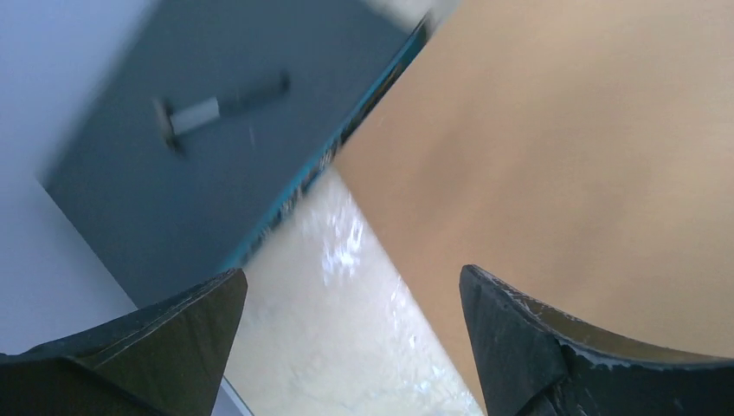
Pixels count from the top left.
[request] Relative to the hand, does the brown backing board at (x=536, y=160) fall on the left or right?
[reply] Right.
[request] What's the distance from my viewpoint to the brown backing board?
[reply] About 36 cm.
